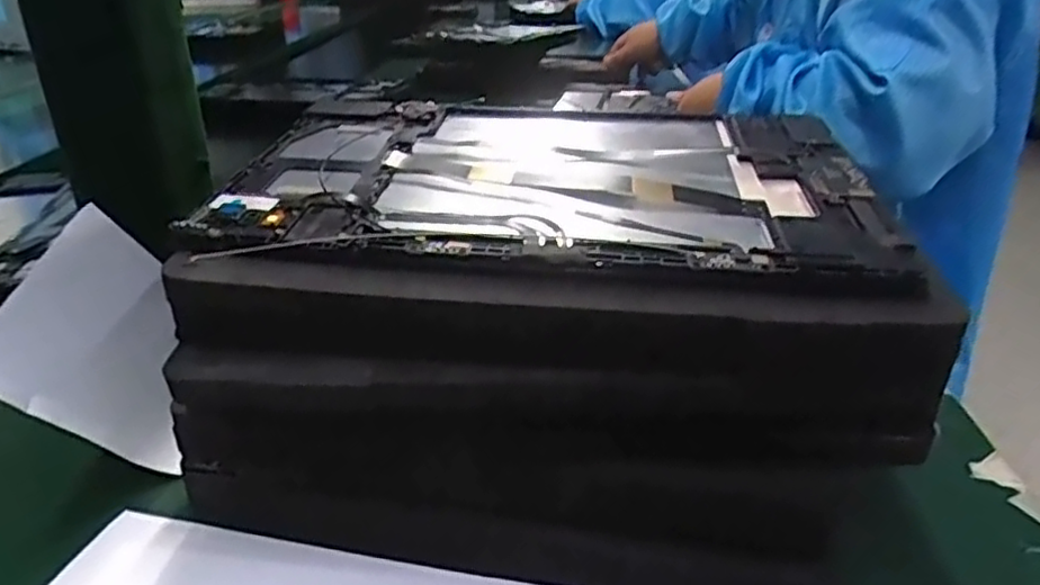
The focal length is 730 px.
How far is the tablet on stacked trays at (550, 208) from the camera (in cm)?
29.6
